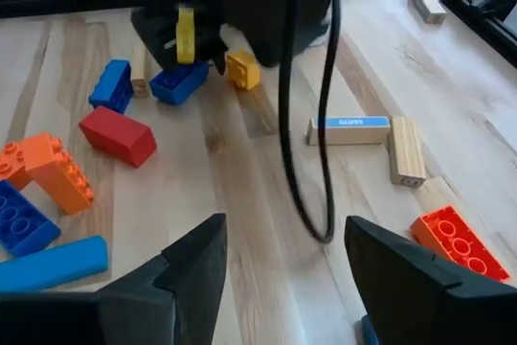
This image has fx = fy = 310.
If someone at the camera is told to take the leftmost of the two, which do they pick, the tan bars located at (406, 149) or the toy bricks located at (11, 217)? The toy bricks.
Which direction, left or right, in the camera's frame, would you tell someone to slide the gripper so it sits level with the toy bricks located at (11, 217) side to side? Left.
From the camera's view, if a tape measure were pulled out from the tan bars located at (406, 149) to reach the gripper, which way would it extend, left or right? Left.
